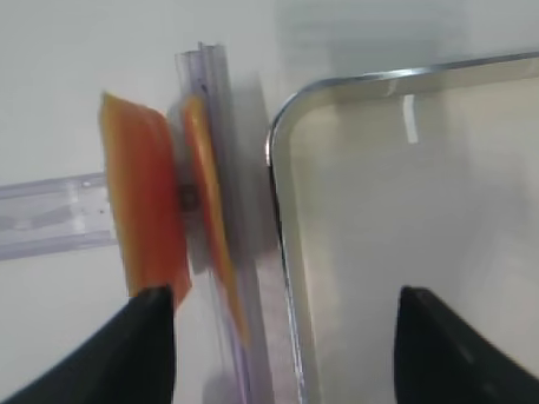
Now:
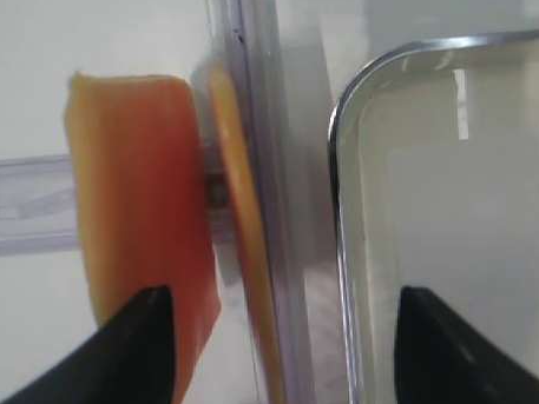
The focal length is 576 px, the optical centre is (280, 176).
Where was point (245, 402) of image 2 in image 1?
[212, 371]
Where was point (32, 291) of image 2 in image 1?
[41, 287]
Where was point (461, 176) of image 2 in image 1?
[366, 180]
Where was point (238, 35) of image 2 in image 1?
[201, 84]
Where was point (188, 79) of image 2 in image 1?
[165, 115]
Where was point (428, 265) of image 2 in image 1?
[348, 249]
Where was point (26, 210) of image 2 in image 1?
[38, 221]
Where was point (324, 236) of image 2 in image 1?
[269, 230]
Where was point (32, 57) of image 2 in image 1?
[47, 104]
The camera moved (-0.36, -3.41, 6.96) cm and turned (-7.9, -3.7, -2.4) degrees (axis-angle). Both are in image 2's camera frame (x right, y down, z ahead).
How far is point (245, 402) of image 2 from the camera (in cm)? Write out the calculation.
Match in image 1: (212, 371)
Lens distortion: small
With the camera's turn undone = (212, 371) rotated by (7.9, 3.7, 2.4) degrees = (245, 283)
Parallax in y = 283 - 402 = -119 px
Pixels from centre = 283 - 176 = 107 px
Depth = (focal length · move down - pixels from centre · move ahead) / parallax = (576 · (-3.41) - 107 · 6.96) / (-119) = (-1964.16 - 744.72) / (-119) = -2708.88 / (-119) = 22.8 cm
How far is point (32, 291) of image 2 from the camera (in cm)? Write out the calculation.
Match in image 1: (41, 287)
Lens distortion: small
With the camera's turn undone = (41, 287) rotated by (7.9, 3.7, 2.4) degrees = (84, 196)
Parallax in y = 196 - 291 = -95 px
Pixels from centre = 196 - 176 = 20 px
Depth = (focal length · move down - pixels from centre · move ahead) / parallax = (576 · (-3.41) - 20 · 6.96) / (-95) = (-1964.16 - 139.2) / (-95) = -2103.36 / (-95) = 22.1 cm
